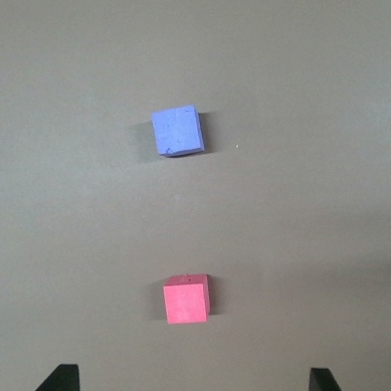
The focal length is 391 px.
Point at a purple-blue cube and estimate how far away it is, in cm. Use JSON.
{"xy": [176, 132], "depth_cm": 53.9}
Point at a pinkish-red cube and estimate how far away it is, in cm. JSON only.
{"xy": [186, 300], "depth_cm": 57.3}
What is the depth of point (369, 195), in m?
0.595
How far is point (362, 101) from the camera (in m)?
0.574
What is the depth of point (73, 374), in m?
0.145
